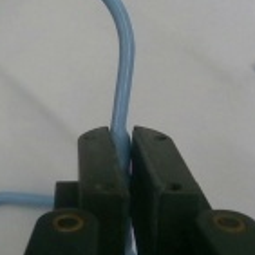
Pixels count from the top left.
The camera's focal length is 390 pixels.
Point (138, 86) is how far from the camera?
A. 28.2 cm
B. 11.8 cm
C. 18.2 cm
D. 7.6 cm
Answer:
C
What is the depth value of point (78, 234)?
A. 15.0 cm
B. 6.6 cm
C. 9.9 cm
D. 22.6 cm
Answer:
B
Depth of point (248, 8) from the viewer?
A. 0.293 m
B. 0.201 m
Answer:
B
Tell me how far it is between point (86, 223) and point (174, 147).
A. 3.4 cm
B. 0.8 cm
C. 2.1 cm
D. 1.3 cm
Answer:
A
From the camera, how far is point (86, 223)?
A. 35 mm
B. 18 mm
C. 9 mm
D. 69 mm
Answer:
D
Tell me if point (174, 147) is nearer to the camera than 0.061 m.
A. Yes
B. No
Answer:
B
